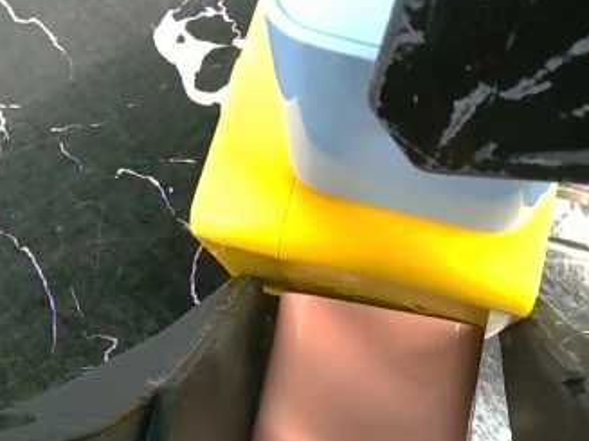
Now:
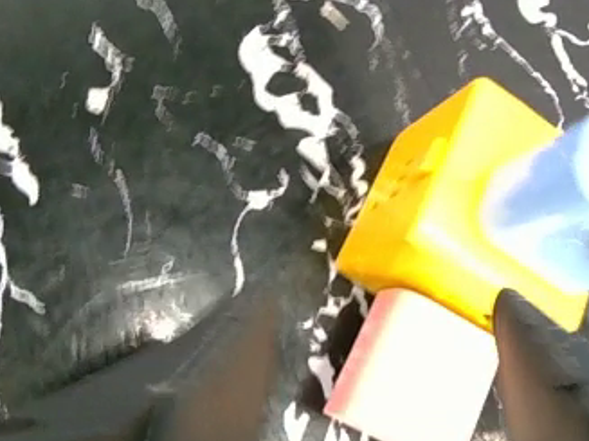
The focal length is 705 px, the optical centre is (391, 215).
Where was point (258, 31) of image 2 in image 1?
[170, 18]
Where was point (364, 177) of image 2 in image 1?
hidden
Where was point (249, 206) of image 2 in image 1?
hidden
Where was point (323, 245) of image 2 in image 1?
hidden
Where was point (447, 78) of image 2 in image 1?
out of view
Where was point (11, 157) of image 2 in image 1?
out of view
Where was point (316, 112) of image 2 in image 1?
hidden
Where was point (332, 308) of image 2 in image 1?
hidden
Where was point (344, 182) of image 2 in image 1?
hidden
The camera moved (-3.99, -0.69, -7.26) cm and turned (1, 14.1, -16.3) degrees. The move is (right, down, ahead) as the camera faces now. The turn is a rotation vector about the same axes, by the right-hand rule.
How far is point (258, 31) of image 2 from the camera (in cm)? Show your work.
Same point in image 1: (170, 18)
Lens distortion: small
With the camera's turn undone = (170, 18) rotated by (-1, -14.1, 16.3) degrees = (37, -74)
Shift in x = 37 - 258 = -221 px
Pixels from centre = 37 - 391 = -354 px
Depth = (focal length * move right - pixels from centre * move ahead) / shift = (705 * (-3.99) - (-354) * (-7.26)) / (-221) = (-2812.95 - 2570.04) / (-221) = -5382.99 / (-221) = 24.4 cm
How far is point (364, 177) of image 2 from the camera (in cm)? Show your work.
Same point in image 1: hidden, so can't triangulate
Depth ≈ 25.0 cm
